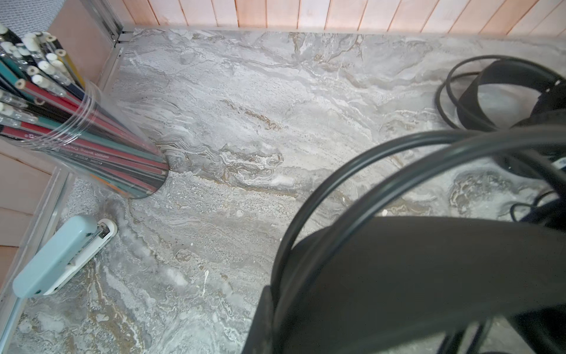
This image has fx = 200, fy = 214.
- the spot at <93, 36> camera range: 41.4 centimeters
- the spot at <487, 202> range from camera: 30.4 centimeters
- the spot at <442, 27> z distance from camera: 45.6 centimeters
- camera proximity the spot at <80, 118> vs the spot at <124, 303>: the spot at <80, 118>
